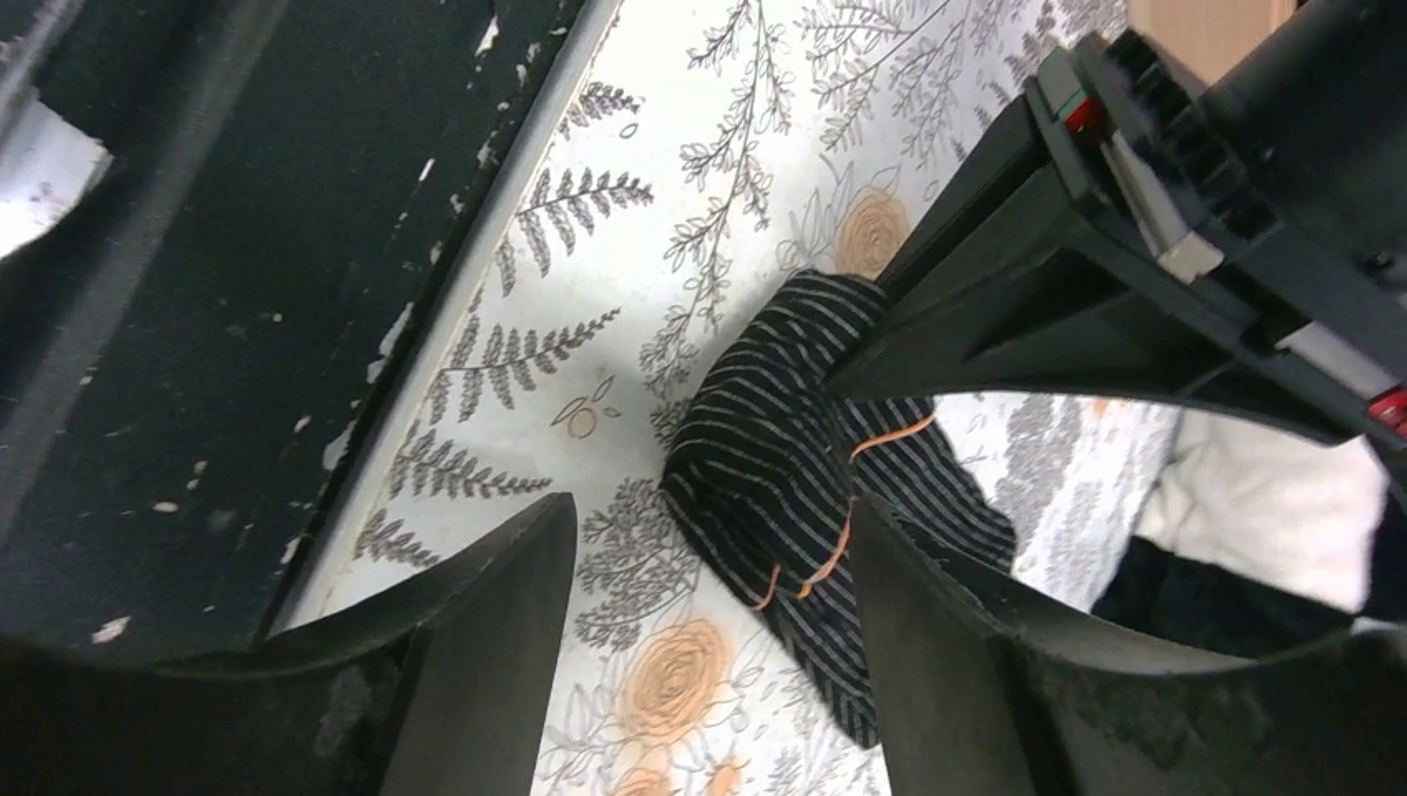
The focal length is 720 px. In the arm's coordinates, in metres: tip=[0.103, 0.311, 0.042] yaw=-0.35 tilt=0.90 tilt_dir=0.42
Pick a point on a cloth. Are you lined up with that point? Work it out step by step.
Cloth: at (759, 485)
Where the gripper would land if it went straight down: (603, 448)
Error right in the picture ~ 0.023 m
Error up in the picture ~ -0.007 m
Picture right, in the arm's axes = (cos(yaw), sin(yaw)) = (cos(-0.35), sin(-0.35)) = (0.939, -0.343)
Picture up, in the arm's axes = (-sin(yaw), cos(yaw)) = (0.343, 0.939)
Move = error right * picture right + error up * picture up = 0.023 * (0.939, -0.343) + (-0.007) * (0.343, 0.939) = (0.019, -0.014) m
Target = tip + move = (0.103, 0.311) + (0.019, -0.014) = (0.122, 0.297) m
Length of the move = sqrt(0.019**2 + (-0.014)**2) = 0.024 m
Lined up (within 0.02 m)? 0.024 >= 0.02, so no
